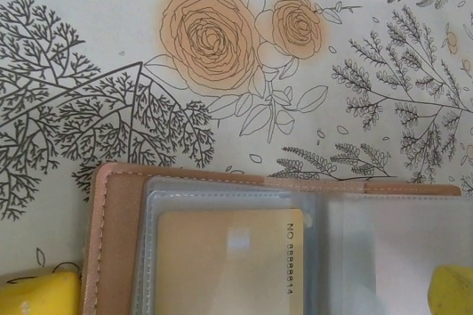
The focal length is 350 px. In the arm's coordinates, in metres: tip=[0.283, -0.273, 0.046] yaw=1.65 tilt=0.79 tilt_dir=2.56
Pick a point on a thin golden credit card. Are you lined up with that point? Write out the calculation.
Thin golden credit card: pixel (229, 310)
Spot straight below the gripper: (242, 282)
Offset right in the image ≈ -0.003 m
Offset up in the image ≈ -0.008 m
Image right, in the arm's axes = (cos(yaw), sin(yaw)) = (cos(1.65), sin(1.65)) = (-0.079, 0.997)
Image up, in the arm's axes = (-sin(yaw), cos(yaw)) = (-0.997, -0.079)
Move = offset right × image right + offset up × image up = -0.003 × (-0.079, 0.997) + (-0.008) × (-0.997, -0.079) = (0.008, -0.002) m
Goal = tip + move = (0.283, -0.273) + (0.008, -0.002) = (0.291, -0.275) m
Length of the move = √(0.008² + (-0.002)²) = 0.008 m
Lined up (within 0.02 m)? 0.008 < 0.02, so yes
